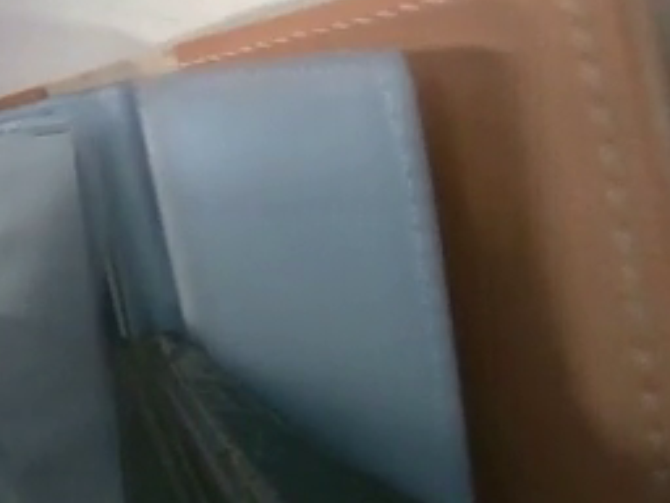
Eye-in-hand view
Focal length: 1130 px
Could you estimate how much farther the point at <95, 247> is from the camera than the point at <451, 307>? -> approx. 0.030 m
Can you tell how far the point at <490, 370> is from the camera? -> approx. 0.103 m
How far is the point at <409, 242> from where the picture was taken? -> approx. 0.101 m
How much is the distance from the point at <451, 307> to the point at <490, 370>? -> approx. 0.006 m
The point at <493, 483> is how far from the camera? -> approx. 0.106 m
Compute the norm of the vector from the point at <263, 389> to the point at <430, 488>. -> approx. 0.022 m
